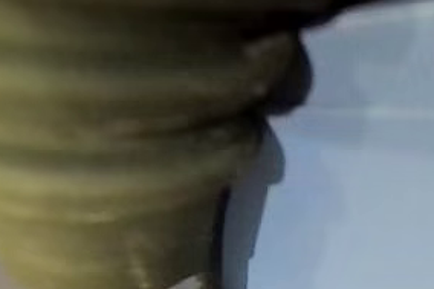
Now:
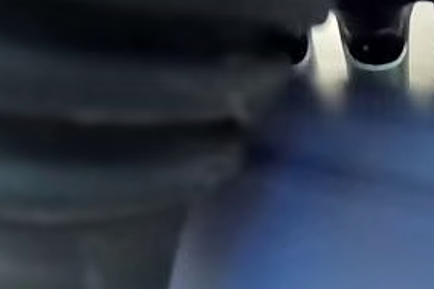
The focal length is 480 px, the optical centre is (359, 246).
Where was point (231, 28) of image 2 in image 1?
on the gripper
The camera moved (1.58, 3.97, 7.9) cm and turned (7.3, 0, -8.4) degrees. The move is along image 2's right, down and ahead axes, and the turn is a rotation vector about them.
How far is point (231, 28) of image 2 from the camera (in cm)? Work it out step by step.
In image 1: it moves with the camera, so can't triangulate
Depth ≈ 6.5 cm
